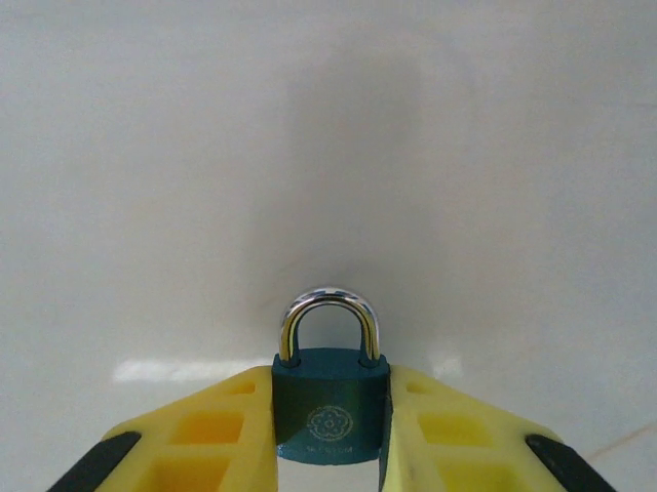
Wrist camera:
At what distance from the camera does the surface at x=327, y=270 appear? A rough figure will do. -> 4 inches, roughly.
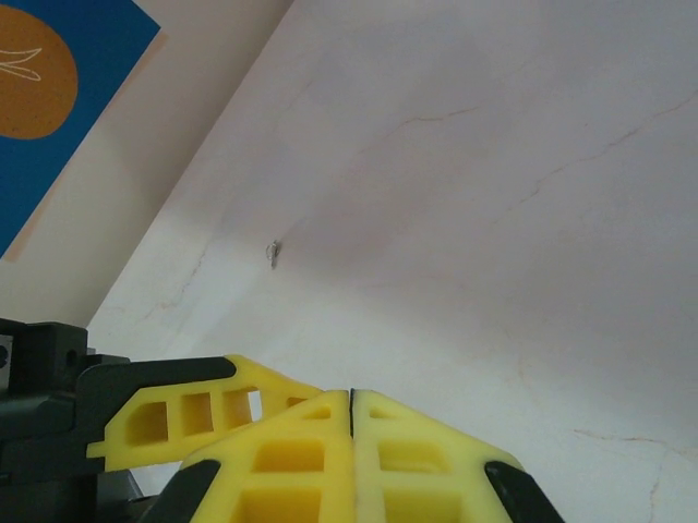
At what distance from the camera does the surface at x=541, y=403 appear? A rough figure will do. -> 9 inches, roughly.
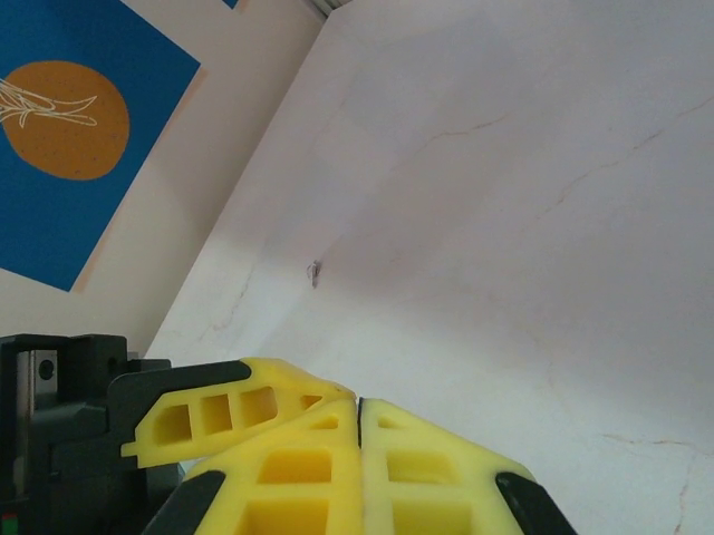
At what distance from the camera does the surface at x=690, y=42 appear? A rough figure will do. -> 11 inches, roughly.
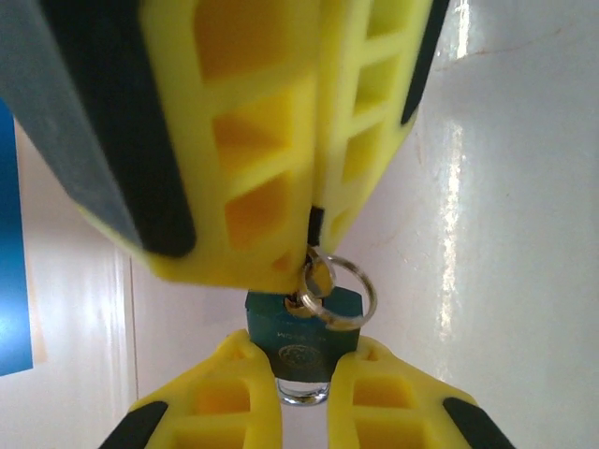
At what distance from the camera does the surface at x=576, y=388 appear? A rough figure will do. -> 4 inches, roughly.
